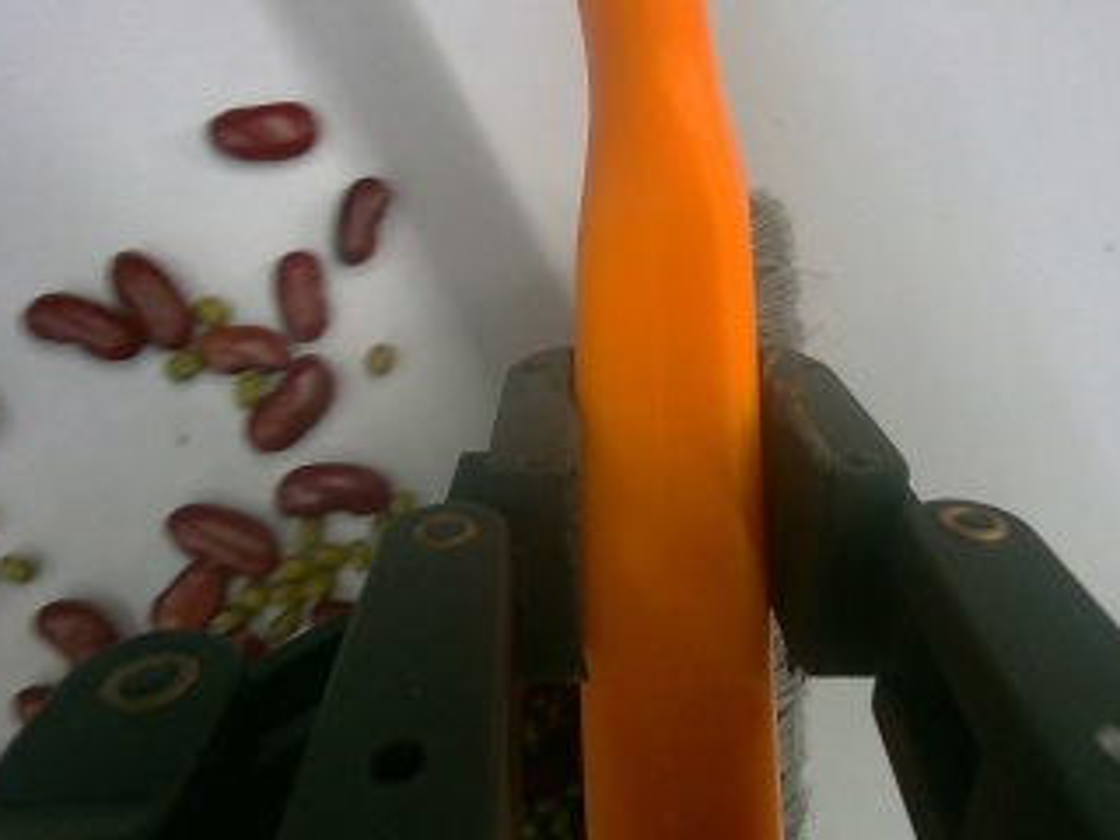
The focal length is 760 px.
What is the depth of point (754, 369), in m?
0.080
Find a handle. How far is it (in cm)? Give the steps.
Pixel: (663, 351)
Edges: (583, 423), (762, 416)
Apparent size = √((762 - 583)² + (423 - 416)²) = 179 px
True size ≈ 1.9 cm
Depth = focal length · true size / apparent size = 760 · 1.9 / 179 = 8.1 cm
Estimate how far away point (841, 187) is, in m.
0.161
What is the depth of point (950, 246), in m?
0.170
